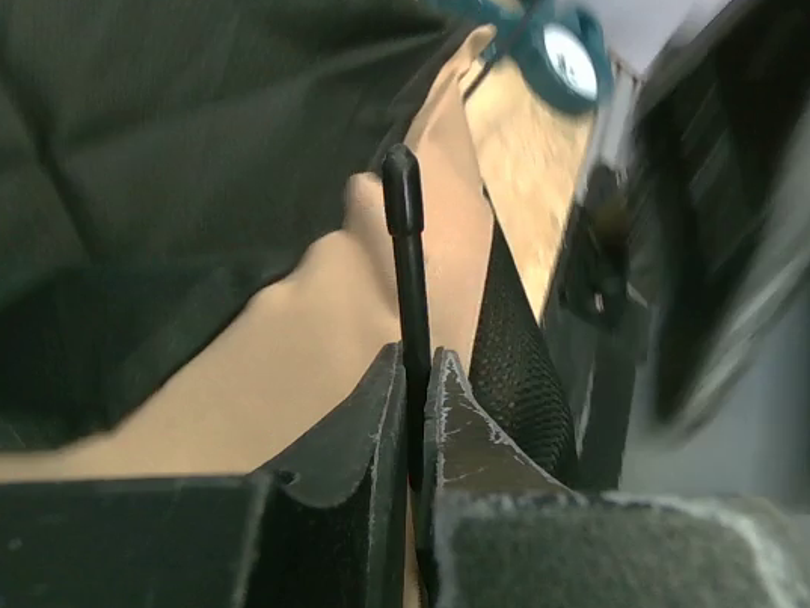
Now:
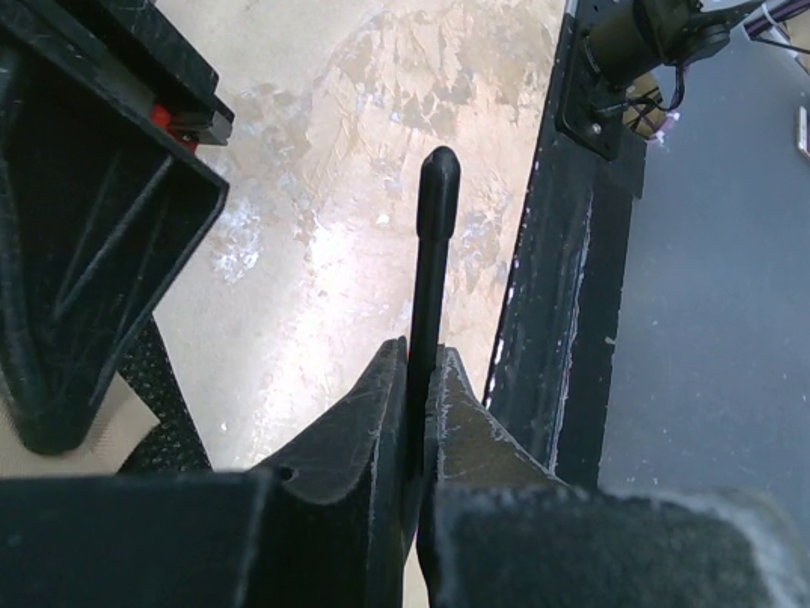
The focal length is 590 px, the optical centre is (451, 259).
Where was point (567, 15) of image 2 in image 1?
[576, 205]
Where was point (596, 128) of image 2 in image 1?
[598, 304]
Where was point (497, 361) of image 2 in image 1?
hidden
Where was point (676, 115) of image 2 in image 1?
hidden
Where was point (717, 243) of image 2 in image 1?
[731, 415]
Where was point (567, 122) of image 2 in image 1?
[571, 300]
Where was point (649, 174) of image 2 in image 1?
[656, 345]
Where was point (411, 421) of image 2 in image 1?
on the gripper
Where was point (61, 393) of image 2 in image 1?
moved
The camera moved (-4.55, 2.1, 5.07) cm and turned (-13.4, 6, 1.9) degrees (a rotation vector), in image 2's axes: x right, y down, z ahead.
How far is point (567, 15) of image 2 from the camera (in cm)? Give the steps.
Same point in image 1: (576, 205)
Lens distortion: small
With the camera's turn undone = (576, 205) rotated by (13.4, -6, -1.9) degrees = (513, 59)
Disparity in x = 513 − 567 = -54 px
Pixels from centre = 513 − 451 = 62 px
Depth = (focal length × move right − pixels from centre × move ahead) / disparity = (590 × (-4.55) − 62 × 5.07) / (-54) = (-2684.5 − 314.34) / (-54) = -2998.84 / (-54) = 55.5 cm
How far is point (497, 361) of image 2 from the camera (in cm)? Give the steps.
Same point in image 1: hidden, so can't triangulate
Estimated depth ≈ 40.6 cm
